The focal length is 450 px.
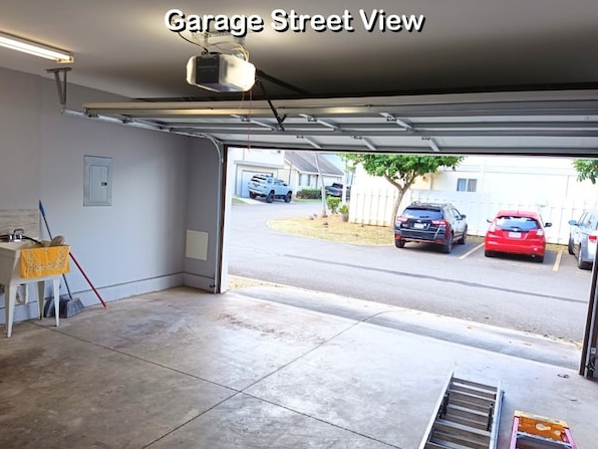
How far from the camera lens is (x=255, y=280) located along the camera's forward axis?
7846 millimetres

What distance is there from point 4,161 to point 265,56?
3.03m

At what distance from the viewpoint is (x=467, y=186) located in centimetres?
1552

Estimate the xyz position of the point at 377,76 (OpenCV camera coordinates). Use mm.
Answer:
(696, -1303, 4014)

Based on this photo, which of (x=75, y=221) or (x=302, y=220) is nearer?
(x=75, y=221)

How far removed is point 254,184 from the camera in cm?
2250

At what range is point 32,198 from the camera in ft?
16.1

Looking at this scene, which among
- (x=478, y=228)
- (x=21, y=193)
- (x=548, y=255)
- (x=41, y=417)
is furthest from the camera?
(x=478, y=228)

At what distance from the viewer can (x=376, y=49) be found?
3.24 metres

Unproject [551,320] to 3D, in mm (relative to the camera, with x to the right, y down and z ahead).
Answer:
(3573, 1365, 6421)

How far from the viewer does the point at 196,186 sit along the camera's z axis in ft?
22.6

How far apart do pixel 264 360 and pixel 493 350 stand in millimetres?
2559

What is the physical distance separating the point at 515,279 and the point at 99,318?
754cm

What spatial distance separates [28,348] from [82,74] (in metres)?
2.77

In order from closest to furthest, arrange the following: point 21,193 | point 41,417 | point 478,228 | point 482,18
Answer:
point 482,18
point 41,417
point 21,193
point 478,228

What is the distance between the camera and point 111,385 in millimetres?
3590

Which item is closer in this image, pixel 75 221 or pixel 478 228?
pixel 75 221

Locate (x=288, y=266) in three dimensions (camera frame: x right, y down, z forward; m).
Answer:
(-0.22, 0.86, 9.22)

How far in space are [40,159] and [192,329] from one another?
99.1 inches

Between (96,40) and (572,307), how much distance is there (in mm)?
7428

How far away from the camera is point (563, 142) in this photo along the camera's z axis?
4.28 m

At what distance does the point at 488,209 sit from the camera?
45.6 ft

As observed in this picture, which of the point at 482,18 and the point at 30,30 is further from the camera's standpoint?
the point at 30,30
